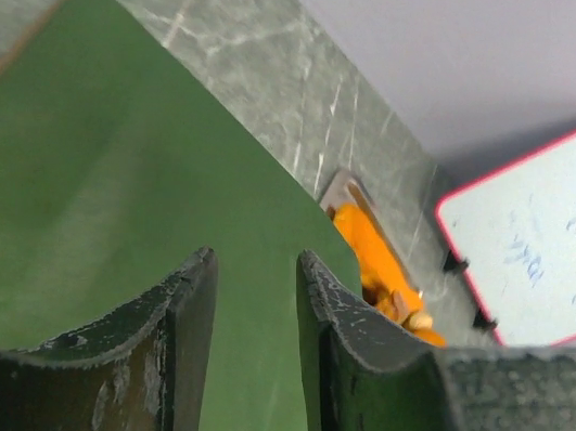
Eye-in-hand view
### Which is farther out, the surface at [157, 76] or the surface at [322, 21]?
The surface at [322, 21].

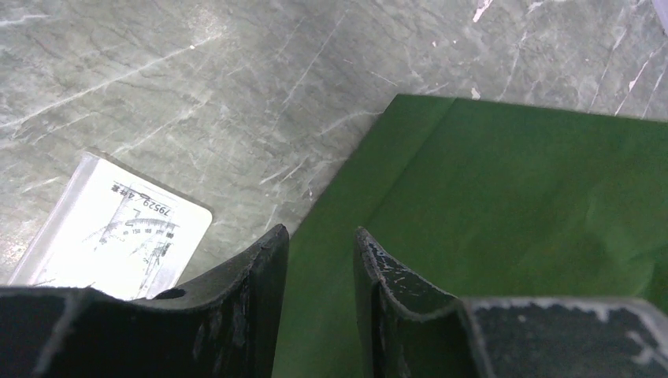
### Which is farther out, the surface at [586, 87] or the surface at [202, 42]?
The surface at [586, 87].

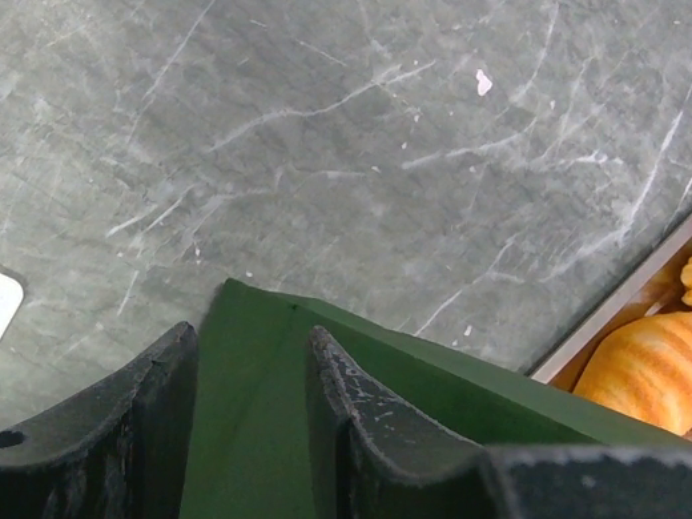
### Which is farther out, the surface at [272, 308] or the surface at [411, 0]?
The surface at [411, 0].

